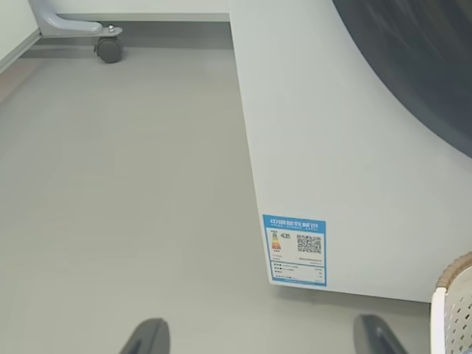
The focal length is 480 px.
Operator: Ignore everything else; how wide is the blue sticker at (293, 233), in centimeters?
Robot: 6
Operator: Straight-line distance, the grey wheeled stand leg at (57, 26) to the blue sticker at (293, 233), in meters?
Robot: 0.72
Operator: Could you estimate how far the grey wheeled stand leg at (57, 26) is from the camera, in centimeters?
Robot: 90
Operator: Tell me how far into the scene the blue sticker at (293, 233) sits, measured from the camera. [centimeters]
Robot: 46
